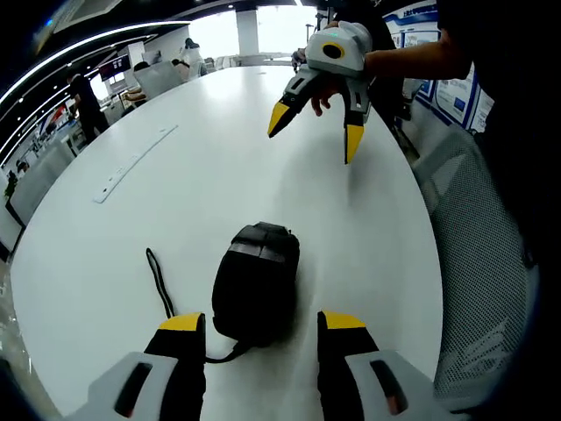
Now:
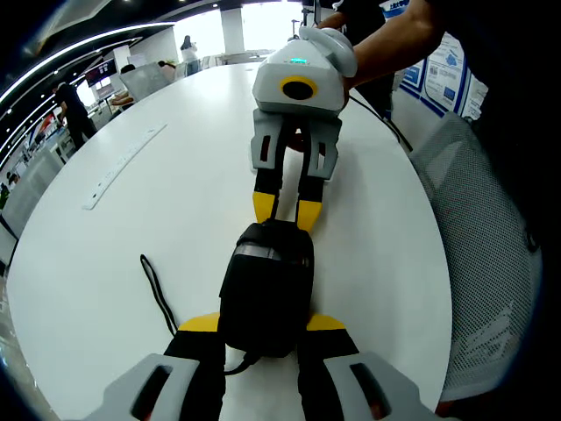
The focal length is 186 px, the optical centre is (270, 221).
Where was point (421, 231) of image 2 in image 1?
[420, 242]
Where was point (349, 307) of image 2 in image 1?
[340, 310]
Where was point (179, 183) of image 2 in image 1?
[188, 182]
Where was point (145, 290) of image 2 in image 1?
[148, 282]
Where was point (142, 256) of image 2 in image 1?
[148, 249]
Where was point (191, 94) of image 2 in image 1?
[205, 94]
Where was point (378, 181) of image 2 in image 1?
[380, 190]
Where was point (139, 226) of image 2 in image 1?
[147, 220]
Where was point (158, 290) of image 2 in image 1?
[160, 281]
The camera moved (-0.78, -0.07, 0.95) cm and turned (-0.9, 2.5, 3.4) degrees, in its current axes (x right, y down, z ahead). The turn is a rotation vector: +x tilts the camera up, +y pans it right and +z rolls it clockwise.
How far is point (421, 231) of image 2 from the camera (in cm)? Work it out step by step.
In image 1: (420, 242)
Lens distortion: too large to triangulate
Depth by eye ≈ 18.9 cm
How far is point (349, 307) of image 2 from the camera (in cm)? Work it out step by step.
In image 1: (340, 310)
Lens distortion: too large to triangulate
Depth by eye ≈ 14.7 cm
